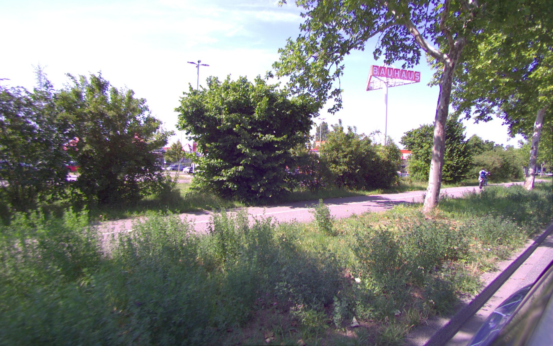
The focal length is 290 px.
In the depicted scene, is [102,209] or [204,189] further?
[204,189]

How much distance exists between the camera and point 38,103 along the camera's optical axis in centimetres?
830

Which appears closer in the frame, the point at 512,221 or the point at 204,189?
the point at 512,221

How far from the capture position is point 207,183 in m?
11.2

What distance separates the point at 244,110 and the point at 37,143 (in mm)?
7059

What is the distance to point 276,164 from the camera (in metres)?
12.0

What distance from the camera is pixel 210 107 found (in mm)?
10401

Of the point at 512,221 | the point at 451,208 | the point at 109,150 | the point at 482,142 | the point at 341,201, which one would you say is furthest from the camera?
the point at 482,142

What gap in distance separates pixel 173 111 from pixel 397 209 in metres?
8.47

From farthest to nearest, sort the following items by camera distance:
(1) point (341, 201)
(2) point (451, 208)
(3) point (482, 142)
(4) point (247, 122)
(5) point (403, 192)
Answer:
(3) point (482, 142) → (5) point (403, 192) → (1) point (341, 201) → (4) point (247, 122) → (2) point (451, 208)

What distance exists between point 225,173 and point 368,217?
5082 millimetres

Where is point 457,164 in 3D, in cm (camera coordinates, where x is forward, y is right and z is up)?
(2634, 1702, 50)

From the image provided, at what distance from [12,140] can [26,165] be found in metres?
1.23

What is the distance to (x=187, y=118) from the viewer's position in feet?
34.6

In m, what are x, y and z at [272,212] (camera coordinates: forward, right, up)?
(9.12, 0.00, -1.31)

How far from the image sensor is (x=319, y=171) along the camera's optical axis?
49.9ft

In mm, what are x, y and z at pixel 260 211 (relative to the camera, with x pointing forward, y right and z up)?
(9449, -419, -1317)

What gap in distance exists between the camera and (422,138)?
28.0 m

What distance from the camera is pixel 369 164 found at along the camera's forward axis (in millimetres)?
17011

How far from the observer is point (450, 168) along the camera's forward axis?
26.4 metres

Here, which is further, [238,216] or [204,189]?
[204,189]

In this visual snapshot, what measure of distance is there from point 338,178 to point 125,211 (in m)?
12.6

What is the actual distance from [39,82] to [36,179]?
2.78m
